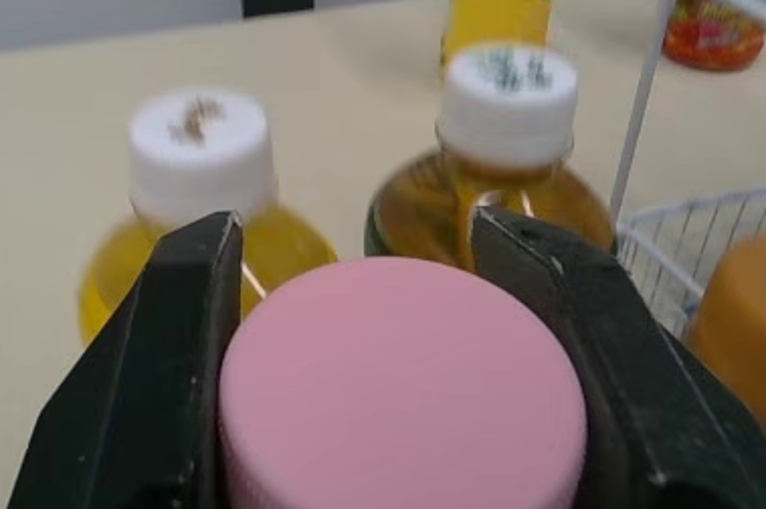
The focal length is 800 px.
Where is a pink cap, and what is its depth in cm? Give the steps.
Location: (403, 437)
Opposite edges: (225, 450), (585, 450)
Apparent size = 585 - 225 = 360 px
Actual size ~ 2.9 cm
Depth = focal length * actual size / apparent size = 800 * 2.9 / 360 = 6.4 cm
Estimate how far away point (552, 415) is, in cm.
6.6
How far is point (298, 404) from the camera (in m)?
0.067
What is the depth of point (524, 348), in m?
0.071
